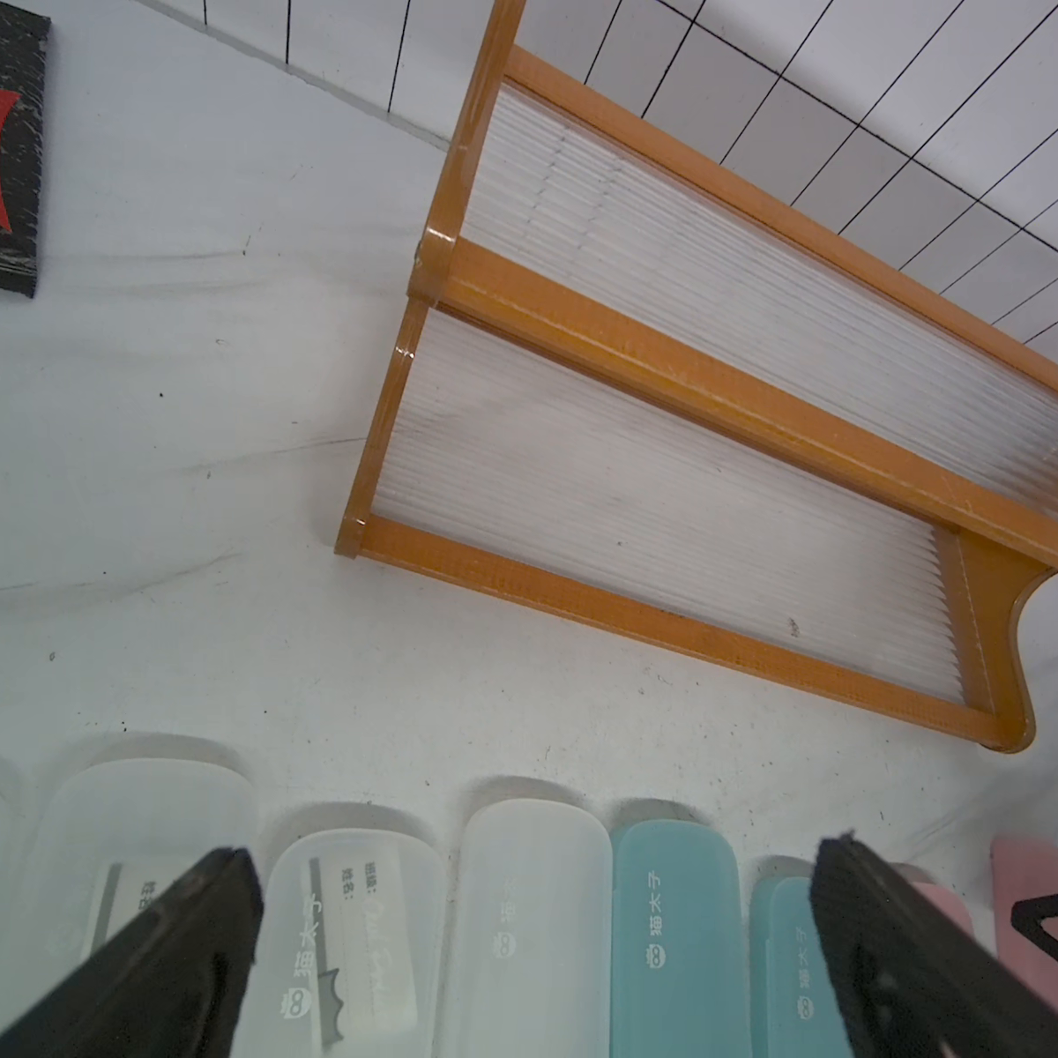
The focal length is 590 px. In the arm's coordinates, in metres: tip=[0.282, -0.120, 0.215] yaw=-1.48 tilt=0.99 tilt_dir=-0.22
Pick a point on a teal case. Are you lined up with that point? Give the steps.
Teal case: at (680, 945)
Spot straight below the gripper: (325, 846)
Offset right in the picture: about 0.175 m
Offset up in the picture: about -0.043 m
Picture right, in the arm's axes = (cos(yaw), sin(yaw)) = (cos(-1.48), sin(-1.48)) = (0.091, -0.996)
Picture up, in the arm's axes = (-sin(yaw), cos(yaw)) = (0.996, 0.091)
Move = offset right * picture right + offset up * picture up = 0.175 * (0.091, -0.996) + (-0.043) * (0.996, 0.091) = (-0.027, -0.178) m
Goal = tip + move = (0.282, -0.120) + (-0.027, -0.178) = (0.255, -0.298) m
Distance to move = sqrt((-0.027)^2 + (-0.178)^2) = 0.180 m
Lined up (within 0.02 m)? 0.180 >= 0.02, so no
